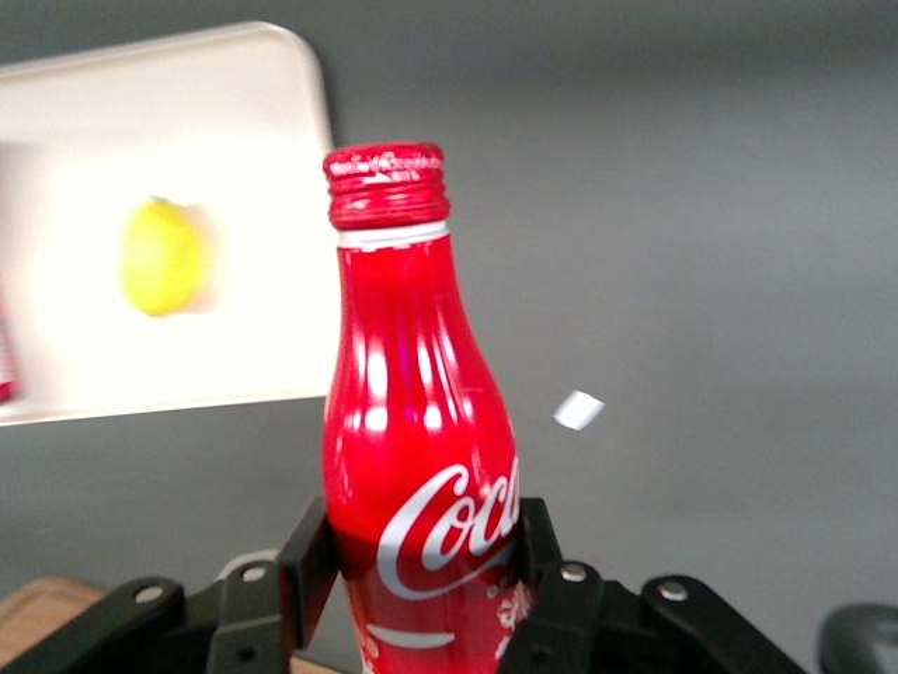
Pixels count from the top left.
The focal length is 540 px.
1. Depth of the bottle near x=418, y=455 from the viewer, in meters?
0.119 m
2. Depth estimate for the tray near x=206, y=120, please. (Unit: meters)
0.391 m
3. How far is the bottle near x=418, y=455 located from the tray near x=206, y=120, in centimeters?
37.1 cm
